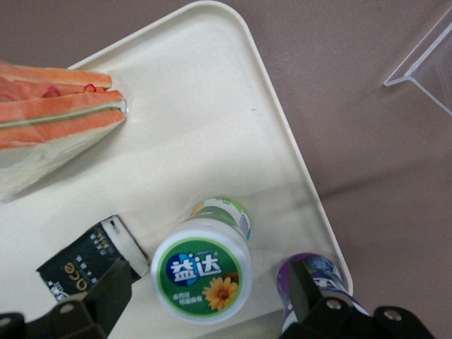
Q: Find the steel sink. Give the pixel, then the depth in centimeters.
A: I don't see any steel sink in this image.
Q: How far is the green gum seen at (203,271) displaced sideways from the gripper fingers?
A: Roughly 0.4 centimeters left.
Q: How far does the camera sit from the cream tray seen at (212,127)?
A: Around 21.5 centimeters.
